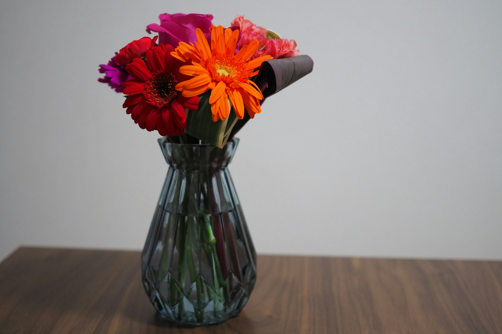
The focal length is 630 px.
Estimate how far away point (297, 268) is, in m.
0.87
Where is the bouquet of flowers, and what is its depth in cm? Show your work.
Pixel: (202, 76)
Edges: (100, 80), (312, 61)
Apparent size = √((312 − 100)² + (80 − 61)²) = 213 px
True size ≈ 20.0 cm
Depth = focal length × true size / apparent size = 630 × 20.0 / 213 = 59.2 cm
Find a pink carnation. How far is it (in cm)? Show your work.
Pixel: (263, 41)
Edges: (230, 23), (297, 55)
Apparent size = √((297 − 230)² + (55 − 23)²) = 74 px
True size ≈ 7.4 cm
Depth = focal length × true size / apparent size = 630 × 7.4 / 74 = 63.0 cm
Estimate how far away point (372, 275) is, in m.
0.84
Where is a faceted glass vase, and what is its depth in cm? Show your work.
Pixel: (199, 239)
Edges: (197, 145), (199, 324)
Apparent size = √((199 − 197)² + (324 − 145)²) = 179 px
True size ≈ 19.2 cm
Depth = focal length × true size / apparent size = 630 × 19.2 / 179 = 67.6 cm
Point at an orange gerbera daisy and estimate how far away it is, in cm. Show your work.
Pixel: (222, 72)
Edges: (197, 29), (255, 112)
Apparent size = √((255 − 197)² + (112 − 29)²) = 101 px
True size ≈ 9.4 cm
Depth = focal length × true size / apparent size = 630 × 9.4 / 101 = 58.6 cm
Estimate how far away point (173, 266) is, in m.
0.67
